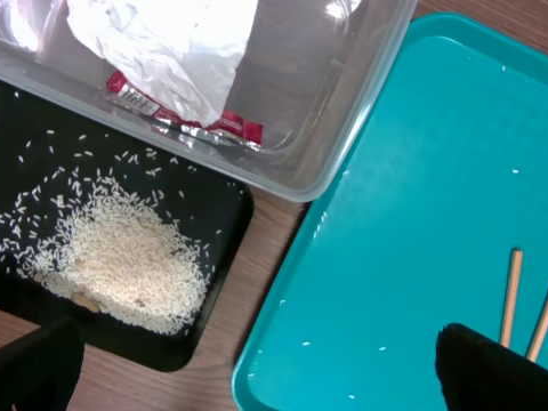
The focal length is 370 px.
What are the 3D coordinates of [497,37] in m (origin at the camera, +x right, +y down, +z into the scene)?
(0.186, -0.141, 0.314)

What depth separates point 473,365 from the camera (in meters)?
0.082

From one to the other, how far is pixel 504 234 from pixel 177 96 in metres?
0.313

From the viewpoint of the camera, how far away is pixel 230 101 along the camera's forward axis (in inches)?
12.74

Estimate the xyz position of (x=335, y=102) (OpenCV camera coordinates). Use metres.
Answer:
(0.052, -0.088, 0.319)

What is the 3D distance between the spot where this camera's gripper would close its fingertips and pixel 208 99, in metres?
0.224

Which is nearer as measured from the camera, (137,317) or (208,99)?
(208,99)

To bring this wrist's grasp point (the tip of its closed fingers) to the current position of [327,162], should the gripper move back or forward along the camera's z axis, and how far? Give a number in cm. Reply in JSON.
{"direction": "forward", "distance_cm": 14.0}

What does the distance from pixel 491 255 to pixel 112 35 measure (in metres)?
0.376

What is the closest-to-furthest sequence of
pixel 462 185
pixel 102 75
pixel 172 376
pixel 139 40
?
pixel 139 40 < pixel 102 75 < pixel 462 185 < pixel 172 376

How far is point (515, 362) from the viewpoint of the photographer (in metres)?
0.072

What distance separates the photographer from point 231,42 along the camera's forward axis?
11.81 inches

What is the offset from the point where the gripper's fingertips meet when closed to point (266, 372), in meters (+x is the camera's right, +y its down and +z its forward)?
(-0.003, 0.132, 0.272)

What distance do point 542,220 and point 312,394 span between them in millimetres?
274

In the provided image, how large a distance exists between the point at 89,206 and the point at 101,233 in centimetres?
2.7

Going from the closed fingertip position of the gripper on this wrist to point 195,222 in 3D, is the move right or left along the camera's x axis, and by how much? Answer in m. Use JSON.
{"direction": "left", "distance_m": 0.068}

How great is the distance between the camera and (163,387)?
14.62 inches

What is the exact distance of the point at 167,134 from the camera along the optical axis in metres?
0.279

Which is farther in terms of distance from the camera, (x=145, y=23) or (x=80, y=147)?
(x=80, y=147)

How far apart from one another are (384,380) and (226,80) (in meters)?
0.320

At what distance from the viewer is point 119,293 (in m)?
0.349

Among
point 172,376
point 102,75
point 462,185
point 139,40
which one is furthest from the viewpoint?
point 172,376

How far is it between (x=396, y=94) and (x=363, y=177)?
0.252ft

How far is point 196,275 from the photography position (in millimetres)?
348

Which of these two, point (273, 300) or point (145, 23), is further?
point (273, 300)

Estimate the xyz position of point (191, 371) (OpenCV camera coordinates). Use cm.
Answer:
(-8.4, 16.7, 36.9)

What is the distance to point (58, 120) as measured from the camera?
321 millimetres
